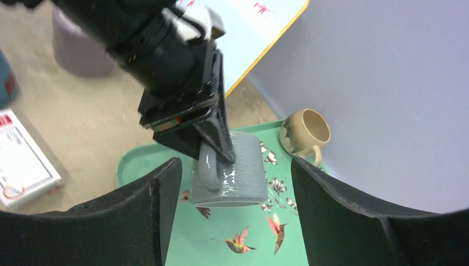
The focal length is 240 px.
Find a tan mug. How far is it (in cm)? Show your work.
Location: (305, 132)
Opposite edges: (282, 123), (326, 143)
Size in the image = √((326 - 282)² + (143 - 123)²) = 48 px
Real size ≈ 10.1 cm
Depth = focal length · real size / size in the image = 240 · 10.1 / 48 = 50.5 cm
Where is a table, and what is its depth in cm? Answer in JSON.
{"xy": [83, 111], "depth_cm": 37.2}
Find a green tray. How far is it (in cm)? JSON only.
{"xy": [221, 228], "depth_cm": 39.2}
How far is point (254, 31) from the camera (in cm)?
43.9
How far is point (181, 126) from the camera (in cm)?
21.4
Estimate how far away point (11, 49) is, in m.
0.361
